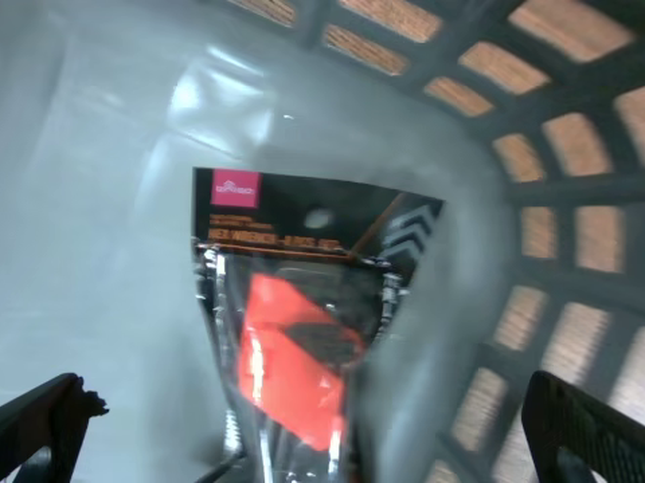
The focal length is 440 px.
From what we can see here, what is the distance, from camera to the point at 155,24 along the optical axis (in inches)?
5.72

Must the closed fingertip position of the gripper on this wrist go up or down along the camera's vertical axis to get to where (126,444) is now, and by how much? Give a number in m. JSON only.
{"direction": "down", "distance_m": 0.042}

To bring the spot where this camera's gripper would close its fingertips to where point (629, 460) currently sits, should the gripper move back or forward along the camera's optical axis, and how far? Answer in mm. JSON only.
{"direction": "back", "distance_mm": 29}

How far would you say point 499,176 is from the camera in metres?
0.16

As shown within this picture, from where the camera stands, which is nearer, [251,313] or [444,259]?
[251,313]

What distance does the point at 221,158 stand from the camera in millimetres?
157

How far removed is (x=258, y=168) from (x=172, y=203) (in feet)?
0.11

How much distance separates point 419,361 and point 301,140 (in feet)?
0.32

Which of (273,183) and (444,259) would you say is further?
(444,259)

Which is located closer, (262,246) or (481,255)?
(262,246)

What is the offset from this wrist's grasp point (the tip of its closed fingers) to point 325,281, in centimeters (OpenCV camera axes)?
(0.5, -2.1, 5.2)

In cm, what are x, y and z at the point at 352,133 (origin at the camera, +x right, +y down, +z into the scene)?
(1.1, -4.0, 16.0)

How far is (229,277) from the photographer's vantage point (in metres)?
0.14

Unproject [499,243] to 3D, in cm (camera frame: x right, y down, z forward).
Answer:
(6.6, 0.1, 16.6)

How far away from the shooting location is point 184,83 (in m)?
0.15

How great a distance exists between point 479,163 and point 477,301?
0.170ft

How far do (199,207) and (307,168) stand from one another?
4.2 cm

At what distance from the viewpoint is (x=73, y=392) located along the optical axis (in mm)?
88

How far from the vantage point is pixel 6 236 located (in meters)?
0.15

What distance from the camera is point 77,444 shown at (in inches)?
3.52

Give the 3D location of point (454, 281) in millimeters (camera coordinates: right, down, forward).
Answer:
(50, 15, 167)

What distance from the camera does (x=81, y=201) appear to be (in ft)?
0.50

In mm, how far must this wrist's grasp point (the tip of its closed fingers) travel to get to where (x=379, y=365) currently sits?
81

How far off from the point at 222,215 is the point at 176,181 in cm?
2.7

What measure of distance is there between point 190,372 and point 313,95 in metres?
0.11
